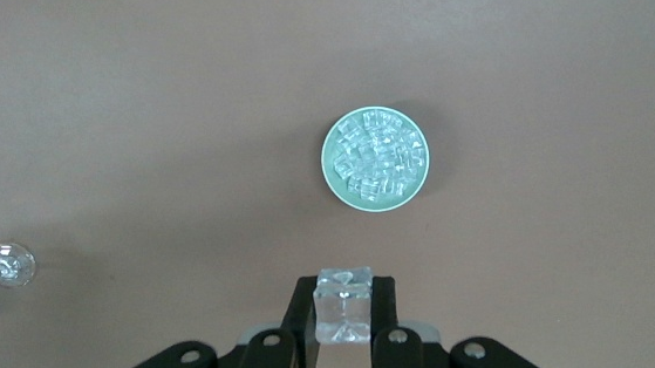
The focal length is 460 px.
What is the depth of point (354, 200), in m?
0.582
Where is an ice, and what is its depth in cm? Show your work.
Location: (342, 295)
Edge pixels: (342, 268), (342, 342)
Apparent size = 342 − 268 = 74 px
True size ≈ 2.7 cm
Distance = focal length × true size / apparent size = 460 × 2.7 / 74 = 16.8 cm
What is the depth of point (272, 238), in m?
0.641
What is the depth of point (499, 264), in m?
0.641
